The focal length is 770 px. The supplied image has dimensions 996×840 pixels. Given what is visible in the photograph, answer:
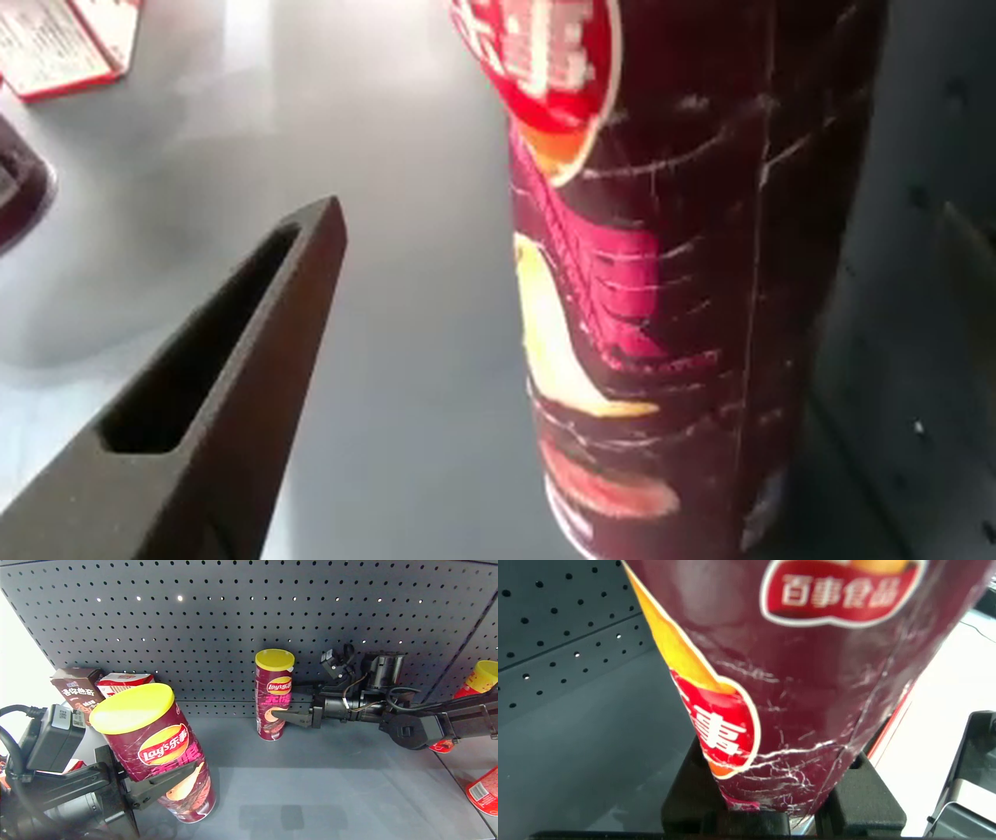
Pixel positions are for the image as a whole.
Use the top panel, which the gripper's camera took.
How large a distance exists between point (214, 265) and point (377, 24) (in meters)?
0.156

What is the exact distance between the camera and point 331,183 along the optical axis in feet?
1.051

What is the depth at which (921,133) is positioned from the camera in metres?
0.125

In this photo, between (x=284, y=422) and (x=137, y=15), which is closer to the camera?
(x=284, y=422)

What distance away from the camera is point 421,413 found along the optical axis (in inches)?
9.95

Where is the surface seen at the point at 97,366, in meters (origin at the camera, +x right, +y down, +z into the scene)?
(-0.136, 0.029, 0.279)

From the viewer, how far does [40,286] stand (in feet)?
1.010

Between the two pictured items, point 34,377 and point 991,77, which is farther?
point 34,377

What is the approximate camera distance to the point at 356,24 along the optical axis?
15.26 inches

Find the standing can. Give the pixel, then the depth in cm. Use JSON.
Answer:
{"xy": [690, 178], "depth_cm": 9.2}

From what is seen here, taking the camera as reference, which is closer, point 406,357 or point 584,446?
point 584,446

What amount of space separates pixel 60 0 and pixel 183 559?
0.342 m

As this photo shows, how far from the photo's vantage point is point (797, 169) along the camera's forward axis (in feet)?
0.308

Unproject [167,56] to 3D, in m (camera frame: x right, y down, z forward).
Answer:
(-0.160, -0.109, 0.387)

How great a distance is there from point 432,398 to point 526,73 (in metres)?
0.181

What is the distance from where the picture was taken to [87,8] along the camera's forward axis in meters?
0.358

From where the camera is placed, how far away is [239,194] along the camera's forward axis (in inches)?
12.68
